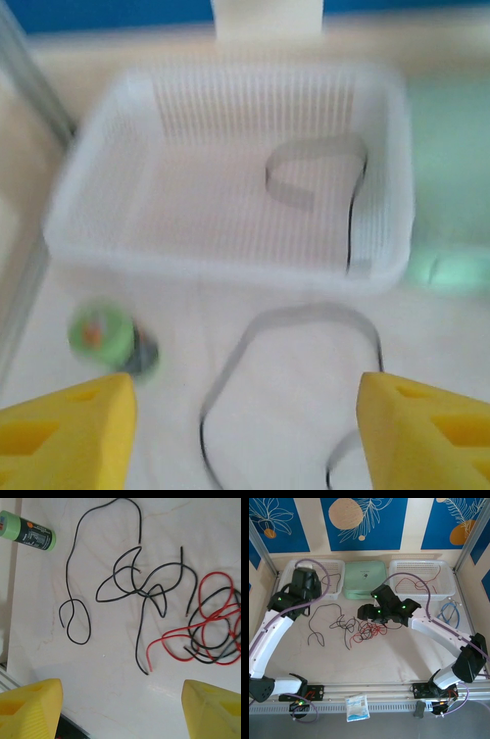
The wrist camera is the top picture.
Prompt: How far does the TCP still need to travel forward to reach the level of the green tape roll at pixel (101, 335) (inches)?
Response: 7.8

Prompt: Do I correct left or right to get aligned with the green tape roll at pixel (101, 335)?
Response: left

